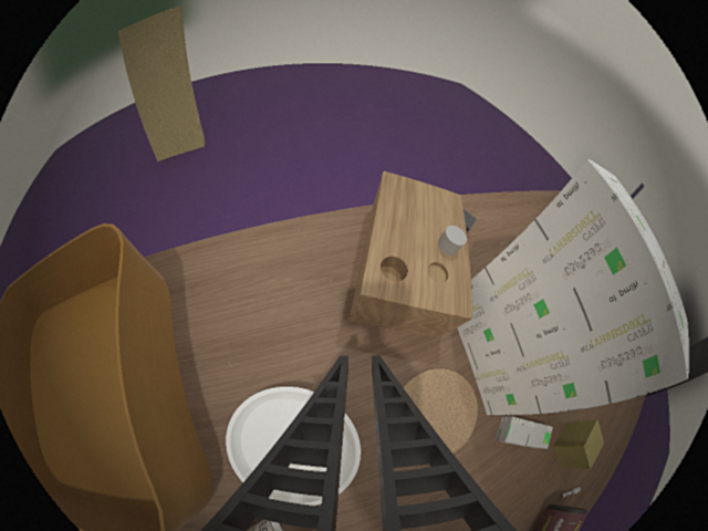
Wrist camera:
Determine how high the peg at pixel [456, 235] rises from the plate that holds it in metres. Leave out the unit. 0.017
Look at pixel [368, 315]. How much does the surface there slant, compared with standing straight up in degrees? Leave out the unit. 0
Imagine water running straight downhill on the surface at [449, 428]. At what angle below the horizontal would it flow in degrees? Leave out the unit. 0
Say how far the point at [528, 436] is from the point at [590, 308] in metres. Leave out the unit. 0.182
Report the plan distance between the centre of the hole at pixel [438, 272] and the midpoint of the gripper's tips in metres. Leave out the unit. 0.105
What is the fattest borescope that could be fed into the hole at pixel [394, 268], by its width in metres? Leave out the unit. 0.023
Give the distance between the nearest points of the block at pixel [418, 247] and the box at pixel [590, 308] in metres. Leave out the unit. 0.008
